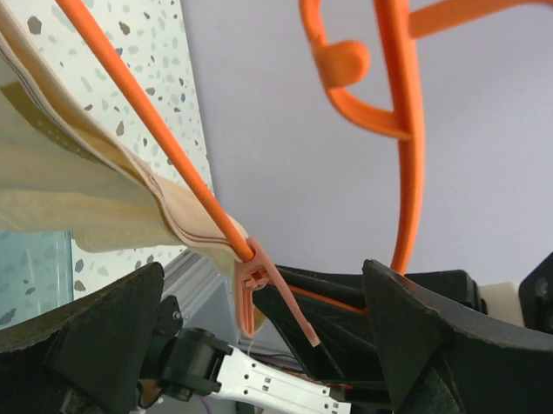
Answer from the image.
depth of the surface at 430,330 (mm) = 82
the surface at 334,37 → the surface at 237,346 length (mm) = 702
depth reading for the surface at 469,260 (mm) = 579
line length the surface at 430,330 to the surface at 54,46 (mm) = 471
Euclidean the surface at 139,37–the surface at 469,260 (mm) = 643
